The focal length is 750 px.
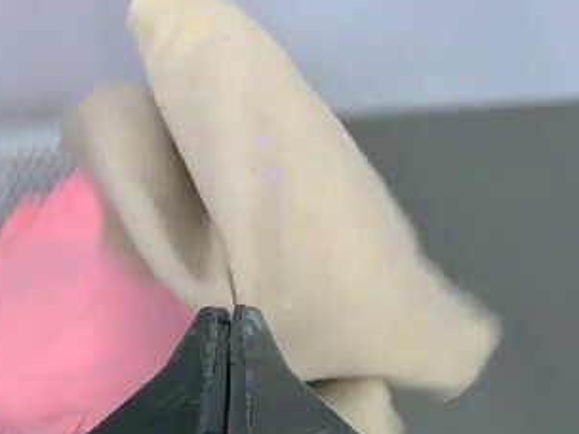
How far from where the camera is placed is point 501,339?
62.0 centimetres

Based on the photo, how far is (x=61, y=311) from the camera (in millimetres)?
565

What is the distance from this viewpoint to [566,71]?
70.2 centimetres

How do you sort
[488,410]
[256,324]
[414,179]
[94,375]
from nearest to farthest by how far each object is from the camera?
1. [256,324]
2. [94,375]
3. [488,410]
4. [414,179]

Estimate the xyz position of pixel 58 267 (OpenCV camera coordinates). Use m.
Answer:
(-0.186, 0.041, 0.585)

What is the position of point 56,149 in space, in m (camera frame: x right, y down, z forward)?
(-0.194, -0.056, 0.605)

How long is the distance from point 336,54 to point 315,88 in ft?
0.150

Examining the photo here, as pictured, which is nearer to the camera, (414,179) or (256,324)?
(256,324)

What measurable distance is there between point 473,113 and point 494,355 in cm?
24.3

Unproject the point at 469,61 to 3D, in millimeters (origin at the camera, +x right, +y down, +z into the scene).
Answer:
(158, -137, 676)

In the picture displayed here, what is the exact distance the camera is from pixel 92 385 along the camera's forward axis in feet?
1.772

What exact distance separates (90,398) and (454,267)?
32.3 cm

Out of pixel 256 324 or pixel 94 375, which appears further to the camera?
pixel 94 375

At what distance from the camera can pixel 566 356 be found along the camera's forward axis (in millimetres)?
614

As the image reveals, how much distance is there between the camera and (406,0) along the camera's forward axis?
603 millimetres

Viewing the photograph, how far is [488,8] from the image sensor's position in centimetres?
62.1

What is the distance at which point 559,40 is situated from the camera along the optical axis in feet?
2.179

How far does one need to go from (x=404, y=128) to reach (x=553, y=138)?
0.453 feet

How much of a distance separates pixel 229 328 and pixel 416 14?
20.96 inches

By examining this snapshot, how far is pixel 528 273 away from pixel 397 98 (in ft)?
0.652

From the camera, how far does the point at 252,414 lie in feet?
0.299

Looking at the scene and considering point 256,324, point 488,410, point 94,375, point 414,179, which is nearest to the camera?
point 256,324
